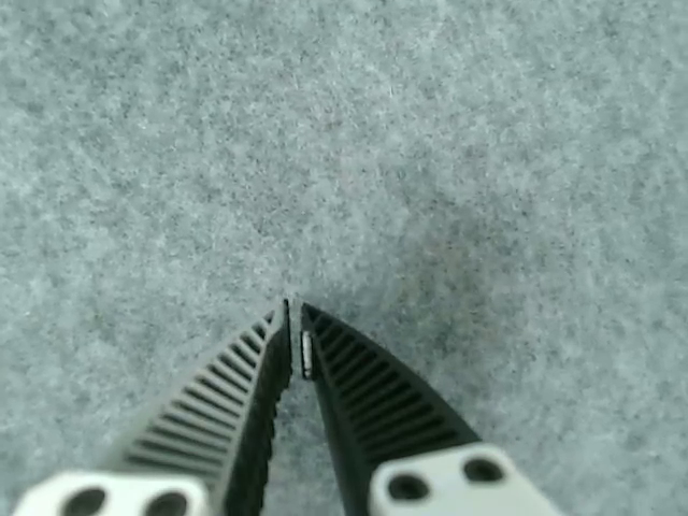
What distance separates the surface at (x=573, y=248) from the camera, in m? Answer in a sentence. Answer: The surface at (x=573, y=248) appears at a camera distance of 0.161 metres.
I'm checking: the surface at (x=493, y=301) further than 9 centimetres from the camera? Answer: yes
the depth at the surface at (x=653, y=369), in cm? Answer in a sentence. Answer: The range from the camera to the surface at (x=653, y=369) is 16.5 centimetres.
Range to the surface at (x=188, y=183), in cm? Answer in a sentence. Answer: The surface at (x=188, y=183) has a depth from the camera of 13.9 centimetres.
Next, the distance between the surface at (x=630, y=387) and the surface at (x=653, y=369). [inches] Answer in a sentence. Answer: The surface at (x=630, y=387) and the surface at (x=653, y=369) sit about 0.4 inches from each other.
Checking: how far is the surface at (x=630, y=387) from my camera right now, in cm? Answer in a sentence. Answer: The estimated depth of the surface at (x=630, y=387) from the camera is 16.3 centimetres.
